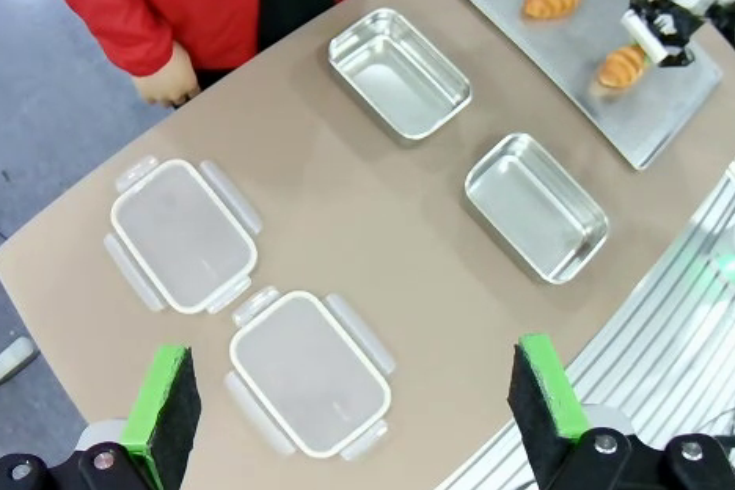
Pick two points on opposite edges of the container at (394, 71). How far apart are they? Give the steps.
Real span ≈ 18.5 cm
Opposite edges: (351, 29), (445, 123)
Apparent span = sqrt((445 - 351)^2 + (123 - 29)^2) = 133 px
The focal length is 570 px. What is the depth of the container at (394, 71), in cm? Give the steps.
Distance from the camera = focal length * real span / apparent span = 570 * 18.5 / 133 = 79.3 cm
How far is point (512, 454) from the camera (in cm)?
77.3
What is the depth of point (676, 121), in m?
0.82
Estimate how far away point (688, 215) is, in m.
0.77
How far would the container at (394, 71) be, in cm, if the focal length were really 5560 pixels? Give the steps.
Distance from the camera = focal length * real span / apparent span = 5560 * 18.5 / 133 = 773.4 cm
